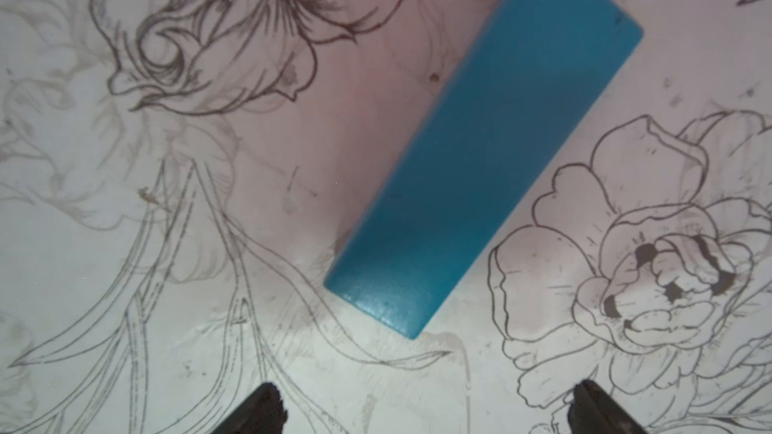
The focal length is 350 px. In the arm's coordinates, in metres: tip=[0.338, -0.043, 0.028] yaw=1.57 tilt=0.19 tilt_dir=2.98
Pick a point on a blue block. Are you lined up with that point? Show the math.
Blue block: pixel (482, 137)
Spot straight below the gripper: (428, 349)
Offset right in the picture ≈ 0.013 m
Offset up in the picture ≈ 0.067 m
Picture right, in the arm's axes = (cos(yaw), sin(yaw)) = (cos(1.57), sin(1.57)) = (0.001, 1.000)
Picture up, in the arm's axes = (-sin(yaw), cos(yaw)) = (-1.000, 0.001)
Move = offset right · picture right + offset up · picture up = 0.013 · (0.001, 1.000) + 0.067 · (-1.000, 0.001) = (-0.067, 0.013) m
New position = tip + move = (0.338, -0.043) + (-0.067, 0.013) = (0.271, -0.030) m
Distance to move = √((-0.067)² + 0.013²) = 0.068 m
Lined up (within 0.02 m)? 0.068 ≥ 0.02, so no
